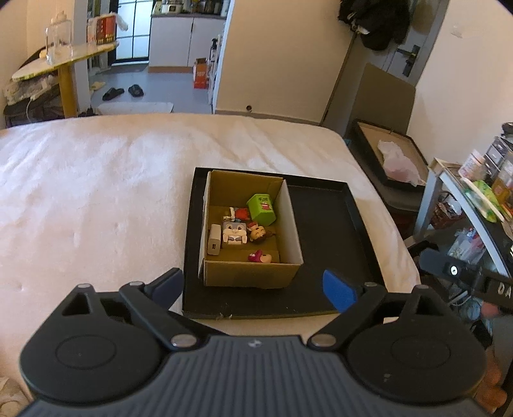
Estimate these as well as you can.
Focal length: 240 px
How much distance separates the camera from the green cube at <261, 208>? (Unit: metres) It's about 0.454 m away.
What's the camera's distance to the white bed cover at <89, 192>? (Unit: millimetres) It's roughly 462 mm from the lens.
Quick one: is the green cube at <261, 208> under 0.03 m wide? no
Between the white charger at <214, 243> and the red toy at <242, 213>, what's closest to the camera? the white charger
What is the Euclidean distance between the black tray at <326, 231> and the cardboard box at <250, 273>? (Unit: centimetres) Estimated: 24.8 cm.
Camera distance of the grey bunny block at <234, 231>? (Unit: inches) Roughly 16.5 in.
